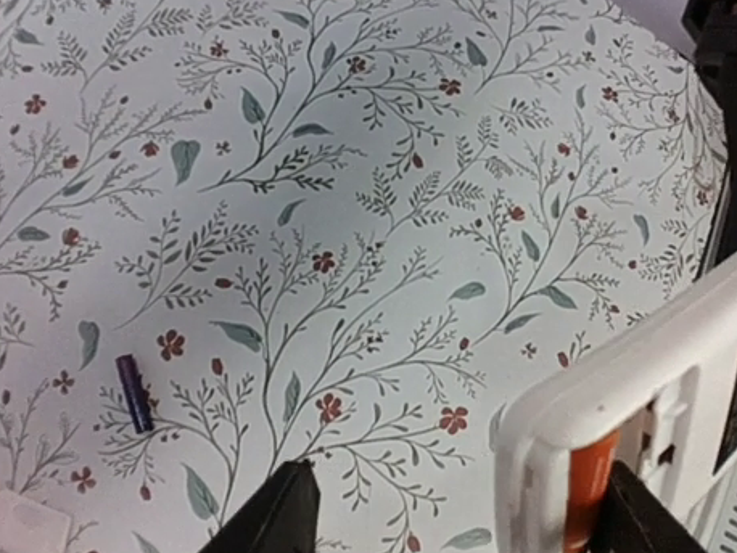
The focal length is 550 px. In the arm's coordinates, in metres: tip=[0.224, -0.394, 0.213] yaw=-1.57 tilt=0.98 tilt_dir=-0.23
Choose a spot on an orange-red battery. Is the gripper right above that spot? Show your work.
Orange-red battery: at (592, 491)
Where the gripper would land: (452, 493)
Gap right in the picture ≈ 0.014 m
Gap up in the picture ≈ 0.000 m
Picture right, in the arm's axes = (cos(yaw), sin(yaw)) = (cos(-1.57), sin(-1.57)) = (0.001, -1.000)
Picture up, in the arm's axes = (-sin(yaw), cos(yaw)) = (1.000, 0.001)
Move = gap right × picture right + gap up × picture up = 0.014 × (0.001, -1.000) + 0.000 × (1.000, 0.001) = (0.000, -0.014) m
New position = tip + move = (0.224, -0.394) + (0.000, -0.014) = (0.224, -0.408) m
Length of the move = √(0.000² + (-0.014)²) = 0.014 m
Lined up (within 0.02 m)? 0.014 < 0.02, so yes
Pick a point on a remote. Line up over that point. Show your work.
Remote: at (697, 378)
Where the gripper would land: (452, 493)
Gap right in the picture ≈ 0.033 m
Gap up in the picture ≈ 0.017 m
Picture right, in the arm's axes = (cos(yaw), sin(yaw)) = (cos(-1.57), sin(-1.57)) = (0.001, -1.000)
Picture up, in the arm's axes = (-sin(yaw), cos(yaw)) = (1.000, 0.001)
Move = gap right × picture right + gap up × picture up = 0.033 × (0.001, -1.000) + 0.017 × (1.000, 0.001) = (0.017, -0.033) m
New position = tip + move = (0.224, -0.394) + (0.017, -0.033) = (0.241, -0.427) m
Length of the move = √(0.017² + (-0.033)²) = 0.037 m
Lined up to begin with (within 0.02 m)? 0.037 ≥ 0.02, so no
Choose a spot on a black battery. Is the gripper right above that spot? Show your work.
Black battery: at (134, 393)
Where the gripper would land: (452, 493)
Gap right in the picture ≈ -0.108 m
Gap up in the picture ≈ 0.036 m
Picture right, in the arm's axes = (cos(yaw), sin(yaw)) = (cos(-1.57), sin(-1.57)) = (0.001, -1.000)
Picture up, in the arm's axes = (-sin(yaw), cos(yaw)) = (1.000, 0.001)
Move = gap right × picture right + gap up × picture up = -0.108 × (0.001, -1.000) + 0.036 × (1.000, 0.001) = (0.036, 0.108) m
New position = tip + move = (0.224, -0.394) + (0.036, 0.108) = (0.260, -0.286) m
Length of the move = √(0.036² + 0.108²) = 0.114 m
Lined up (within 0.02 m)? 0.114 ≥ 0.02, so no
